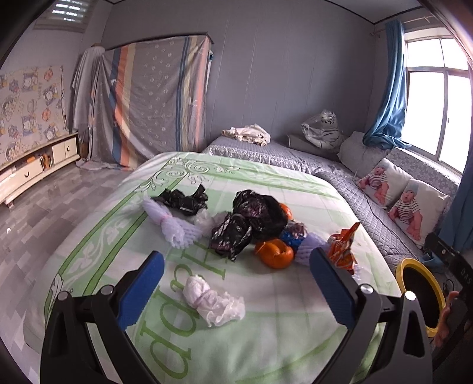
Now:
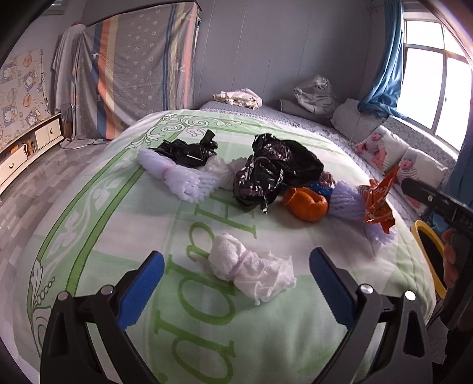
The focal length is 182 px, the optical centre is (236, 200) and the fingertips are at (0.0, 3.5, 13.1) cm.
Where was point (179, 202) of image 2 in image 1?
[171, 246]
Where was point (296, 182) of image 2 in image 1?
[263, 236]
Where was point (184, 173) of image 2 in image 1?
[174, 226]
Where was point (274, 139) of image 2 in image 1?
[253, 196]
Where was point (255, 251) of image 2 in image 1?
[217, 290]
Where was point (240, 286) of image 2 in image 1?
[200, 312]
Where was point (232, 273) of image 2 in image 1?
[196, 303]
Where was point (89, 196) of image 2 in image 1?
[102, 232]
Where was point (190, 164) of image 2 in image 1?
[183, 213]
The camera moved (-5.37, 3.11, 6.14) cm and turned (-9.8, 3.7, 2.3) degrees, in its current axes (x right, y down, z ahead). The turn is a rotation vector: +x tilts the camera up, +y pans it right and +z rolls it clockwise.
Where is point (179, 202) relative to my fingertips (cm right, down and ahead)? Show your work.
Match in image 1: (171, 246)
Lens distortion: too large to triangulate
Depth ≈ 23.0 cm
Right of the camera ≈ -7.4 cm
Down from the camera ≈ 0.2 cm
From the fingertips = (right, down, depth) - fingertips = (-7.4, 0.2, 23.0) - (0.0, 3.5, 13.1) = (-7.4, -3.3, 9.9) cm
Between the fingers? no
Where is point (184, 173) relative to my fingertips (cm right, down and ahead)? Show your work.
Match in image 1: (174, 226)
Lens distortion: too large to triangulate
Depth ≈ 22.3 cm
Right of the camera ≈ -6.6 cm
Down from the camera ≈ -3.5 cm
From the fingertips = (right, down, depth) - fingertips = (-6.6, -3.5, 22.3) - (0.0, 3.5, 13.1) = (-6.6, -7.0, 9.2) cm
Between the fingers? no
